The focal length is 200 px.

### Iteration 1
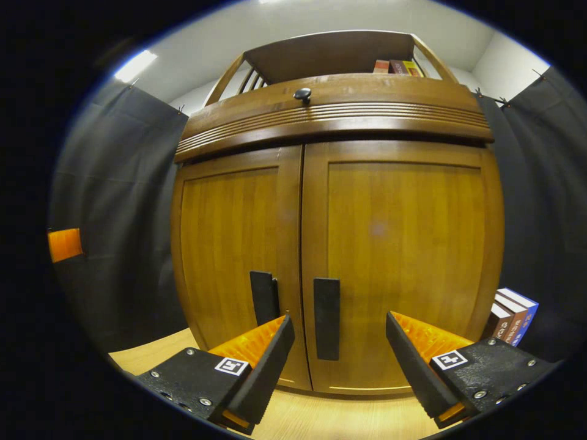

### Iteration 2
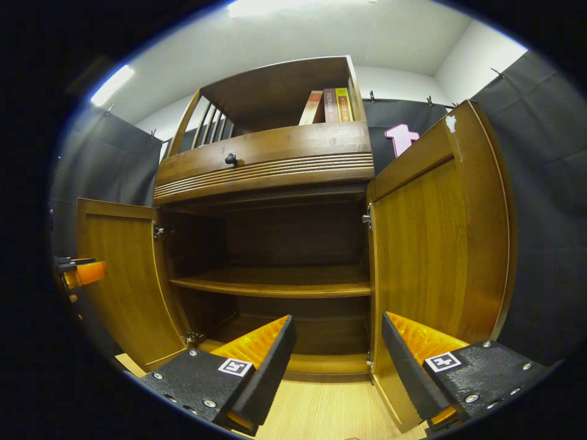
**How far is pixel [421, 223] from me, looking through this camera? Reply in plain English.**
16.1 cm from the camera.

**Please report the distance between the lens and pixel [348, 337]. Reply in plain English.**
The depth is 58.8 cm.

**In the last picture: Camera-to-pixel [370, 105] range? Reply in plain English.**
It's roughly 98.5 cm from the lens.

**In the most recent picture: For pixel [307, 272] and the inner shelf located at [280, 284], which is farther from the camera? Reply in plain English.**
Pixel [307, 272], it's more distant.

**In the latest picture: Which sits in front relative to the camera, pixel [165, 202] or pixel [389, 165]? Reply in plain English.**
I'd say pixel [389, 165].

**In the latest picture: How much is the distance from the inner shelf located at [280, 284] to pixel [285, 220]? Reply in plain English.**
Somewhere around 38.9 cm.

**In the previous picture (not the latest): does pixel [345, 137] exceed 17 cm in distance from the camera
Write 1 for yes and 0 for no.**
1

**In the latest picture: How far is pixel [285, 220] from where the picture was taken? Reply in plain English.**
81.7 cm from the camera.

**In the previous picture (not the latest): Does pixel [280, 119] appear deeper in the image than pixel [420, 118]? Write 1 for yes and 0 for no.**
1

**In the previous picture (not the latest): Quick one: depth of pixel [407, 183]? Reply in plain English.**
Maybe 21.4 cm.

